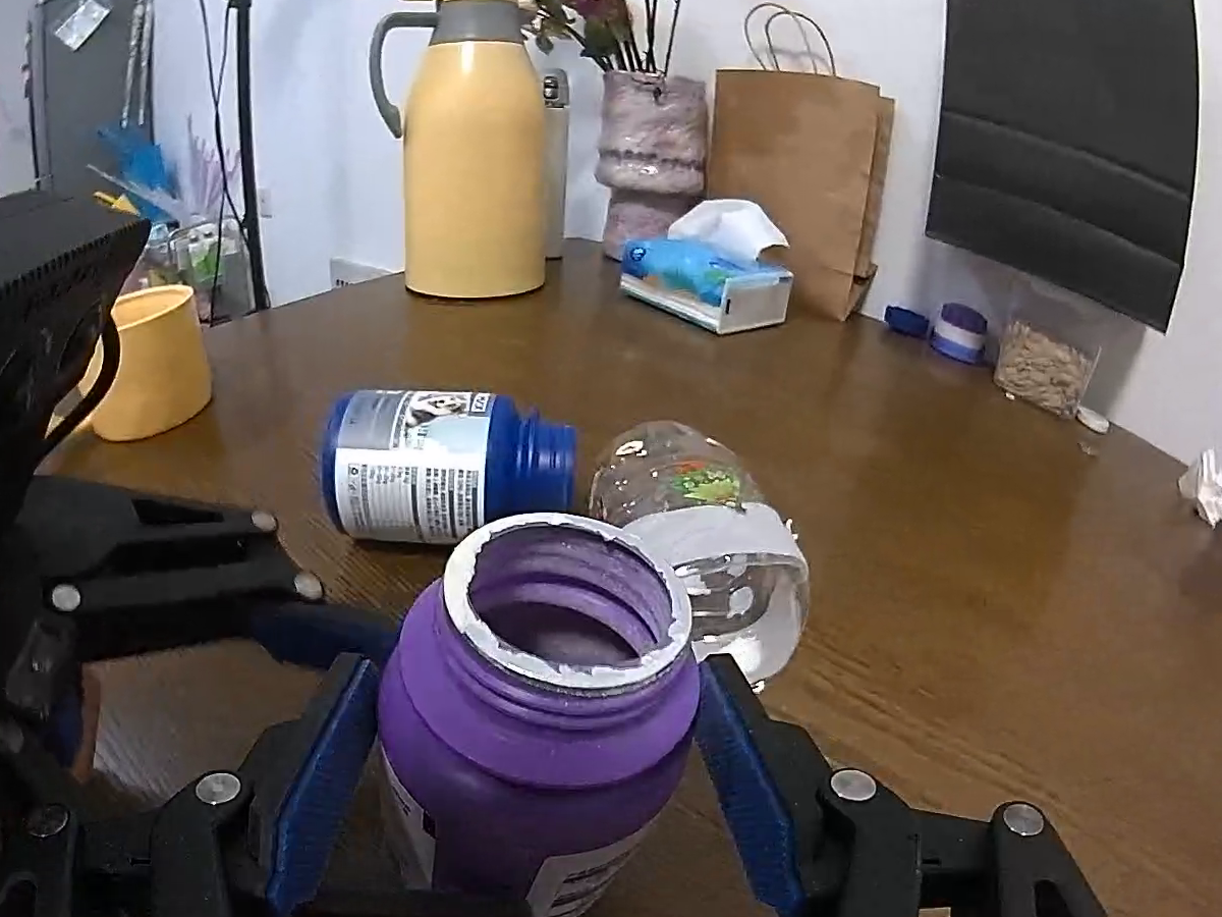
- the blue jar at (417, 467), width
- 5.9 centimeters, roughly.
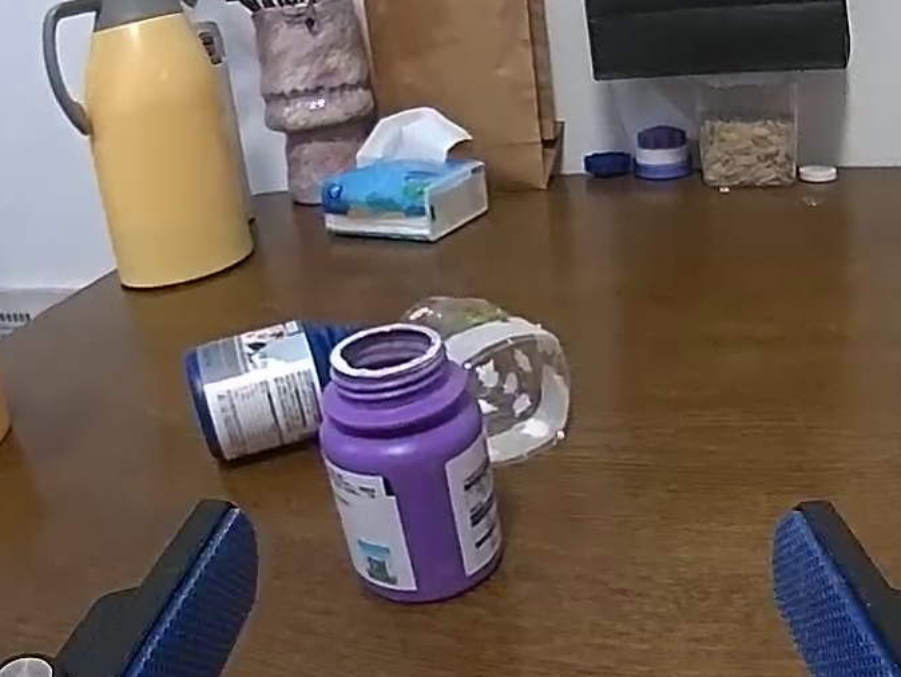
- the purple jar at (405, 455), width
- 5.8 centimeters, roughly.
